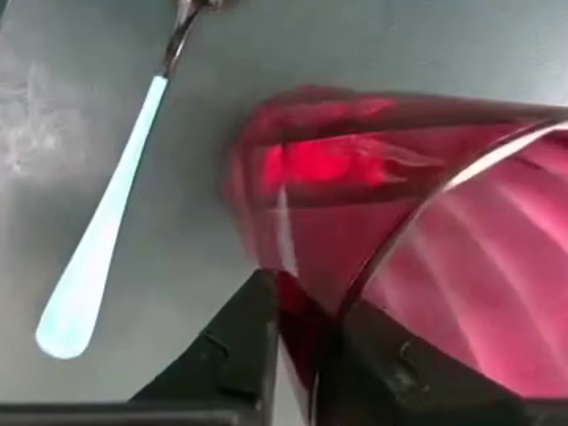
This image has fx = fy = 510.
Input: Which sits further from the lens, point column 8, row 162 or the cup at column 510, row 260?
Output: Point column 8, row 162 lies farther out.
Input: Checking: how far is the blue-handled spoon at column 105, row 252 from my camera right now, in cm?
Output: The blue-handled spoon at column 105, row 252 sits about 18.8 cm away.
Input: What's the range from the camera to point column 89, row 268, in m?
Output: The depth is 0.187 m.
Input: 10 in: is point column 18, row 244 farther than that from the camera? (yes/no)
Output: no
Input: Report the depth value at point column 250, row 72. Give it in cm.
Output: It's 19.7 cm away.
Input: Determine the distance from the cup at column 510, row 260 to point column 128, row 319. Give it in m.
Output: 0.135 m
